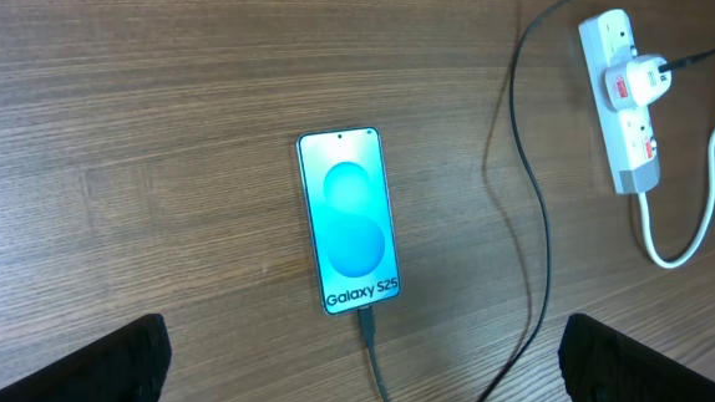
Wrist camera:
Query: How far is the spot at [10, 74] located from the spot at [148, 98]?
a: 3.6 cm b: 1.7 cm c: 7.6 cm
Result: c
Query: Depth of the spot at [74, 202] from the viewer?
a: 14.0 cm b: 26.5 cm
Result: b
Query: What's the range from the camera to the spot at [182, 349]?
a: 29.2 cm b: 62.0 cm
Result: a
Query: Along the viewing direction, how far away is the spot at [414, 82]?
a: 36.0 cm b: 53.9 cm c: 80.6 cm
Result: a
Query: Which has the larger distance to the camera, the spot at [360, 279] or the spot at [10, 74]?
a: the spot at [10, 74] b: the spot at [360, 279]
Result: b
